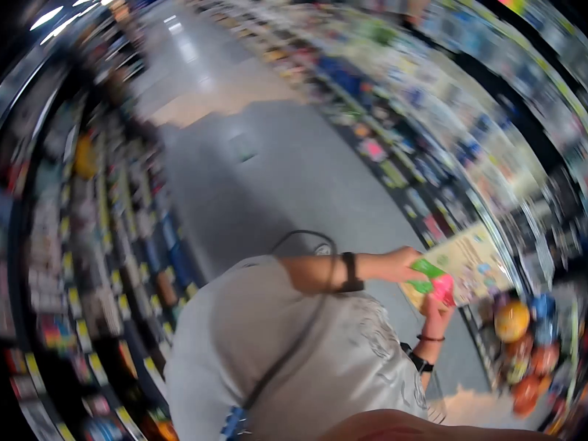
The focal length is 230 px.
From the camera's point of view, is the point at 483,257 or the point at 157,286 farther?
the point at 157,286

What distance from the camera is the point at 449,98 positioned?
29.50 inches

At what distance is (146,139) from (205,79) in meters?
1.09

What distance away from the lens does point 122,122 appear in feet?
4.06

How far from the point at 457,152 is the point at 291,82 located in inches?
57.44

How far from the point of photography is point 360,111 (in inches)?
52.55

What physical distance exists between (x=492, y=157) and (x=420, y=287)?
79.8cm

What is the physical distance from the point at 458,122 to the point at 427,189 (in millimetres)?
481

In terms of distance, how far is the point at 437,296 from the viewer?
1.234 ft

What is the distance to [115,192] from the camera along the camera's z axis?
3.225 ft

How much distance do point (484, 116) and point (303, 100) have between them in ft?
4.53

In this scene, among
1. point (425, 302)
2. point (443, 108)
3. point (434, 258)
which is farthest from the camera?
point (443, 108)

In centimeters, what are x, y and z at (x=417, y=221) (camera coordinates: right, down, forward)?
(82.0, 0.7, 134.7)

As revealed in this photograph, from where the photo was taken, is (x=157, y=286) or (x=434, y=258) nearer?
(x=434, y=258)

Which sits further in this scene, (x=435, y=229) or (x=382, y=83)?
(x=435, y=229)

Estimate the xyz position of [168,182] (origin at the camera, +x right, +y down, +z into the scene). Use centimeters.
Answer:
(-103.9, -31.3, 165.4)

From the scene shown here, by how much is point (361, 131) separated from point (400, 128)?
32.2 cm

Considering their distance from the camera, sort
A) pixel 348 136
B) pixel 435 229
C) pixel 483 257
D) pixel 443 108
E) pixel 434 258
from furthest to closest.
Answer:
pixel 348 136, pixel 435 229, pixel 443 108, pixel 434 258, pixel 483 257

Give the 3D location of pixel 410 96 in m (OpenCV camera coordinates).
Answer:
(0.573, -0.621, 0.895)

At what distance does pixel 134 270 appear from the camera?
85.1 cm

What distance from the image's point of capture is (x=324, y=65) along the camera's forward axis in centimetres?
138.9

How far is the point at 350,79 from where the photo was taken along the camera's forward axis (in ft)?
4.07

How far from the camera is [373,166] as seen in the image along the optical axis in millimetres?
1538
